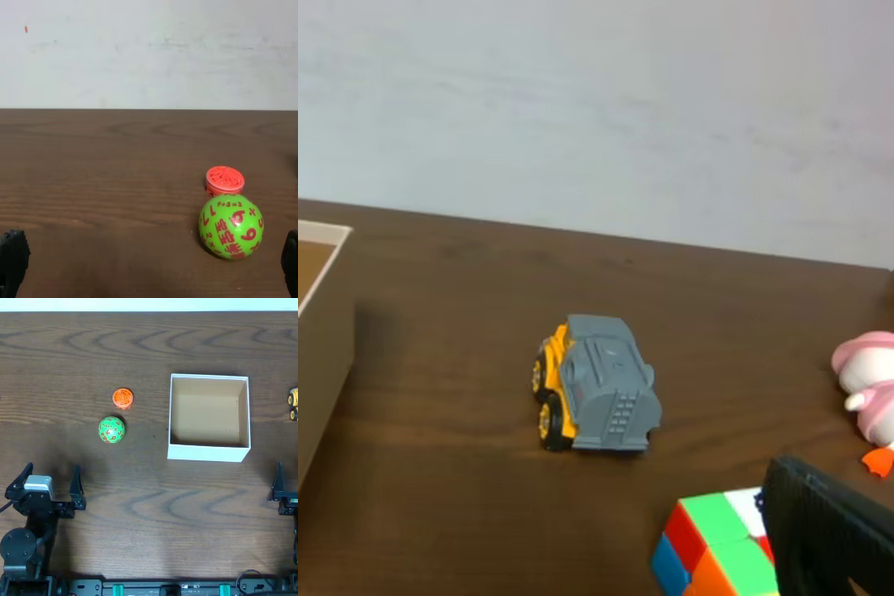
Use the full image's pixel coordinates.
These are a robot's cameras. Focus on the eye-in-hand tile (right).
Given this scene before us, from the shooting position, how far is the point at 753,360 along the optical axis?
1.573 feet

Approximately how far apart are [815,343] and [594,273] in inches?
8.31

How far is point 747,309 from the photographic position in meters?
0.56

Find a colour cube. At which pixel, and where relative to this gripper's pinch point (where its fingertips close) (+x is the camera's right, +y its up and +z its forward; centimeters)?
[712,544], offset (6.6, -7.3, 15.3)

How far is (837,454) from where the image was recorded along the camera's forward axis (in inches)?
15.66

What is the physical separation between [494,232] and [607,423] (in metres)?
0.33

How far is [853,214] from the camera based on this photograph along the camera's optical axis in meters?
0.69

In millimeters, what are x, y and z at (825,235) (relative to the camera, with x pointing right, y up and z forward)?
(270, 75, 697)

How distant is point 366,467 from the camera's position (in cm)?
28.4

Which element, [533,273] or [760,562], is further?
[533,273]

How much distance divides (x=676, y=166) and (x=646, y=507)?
0.40m

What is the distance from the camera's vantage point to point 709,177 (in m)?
0.62

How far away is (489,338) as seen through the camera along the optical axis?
1.357 ft

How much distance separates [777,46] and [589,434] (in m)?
0.45

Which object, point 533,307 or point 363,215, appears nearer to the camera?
point 533,307

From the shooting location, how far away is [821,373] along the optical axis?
487 millimetres

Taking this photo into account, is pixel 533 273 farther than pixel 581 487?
Yes

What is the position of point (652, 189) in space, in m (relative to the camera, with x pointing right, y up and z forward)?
(0.061, 0.121, 0.618)
